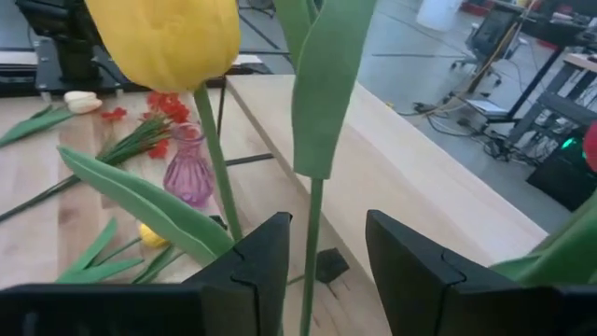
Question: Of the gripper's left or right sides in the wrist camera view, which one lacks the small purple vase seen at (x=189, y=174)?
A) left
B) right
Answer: B

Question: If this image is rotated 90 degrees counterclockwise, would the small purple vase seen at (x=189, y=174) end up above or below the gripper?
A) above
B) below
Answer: B

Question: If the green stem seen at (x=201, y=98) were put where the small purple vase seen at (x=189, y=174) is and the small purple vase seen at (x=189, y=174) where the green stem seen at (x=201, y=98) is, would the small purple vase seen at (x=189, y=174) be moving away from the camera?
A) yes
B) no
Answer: B

